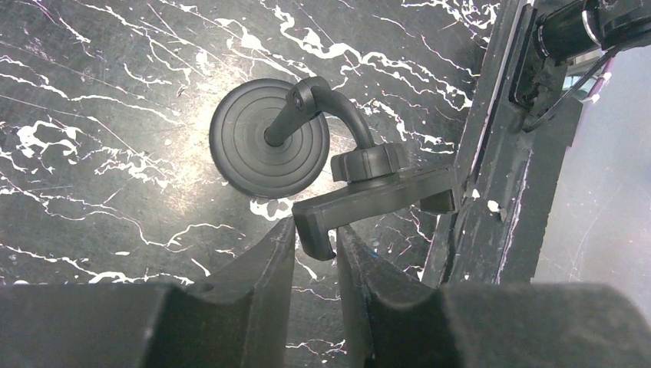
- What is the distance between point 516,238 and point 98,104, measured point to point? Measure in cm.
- About 46.4 cm.
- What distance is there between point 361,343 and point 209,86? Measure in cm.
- About 28.8 cm.
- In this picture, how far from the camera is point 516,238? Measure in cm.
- About 40.4 cm.
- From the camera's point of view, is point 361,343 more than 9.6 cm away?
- Nope.
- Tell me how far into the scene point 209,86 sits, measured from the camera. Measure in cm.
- About 30.4 cm.
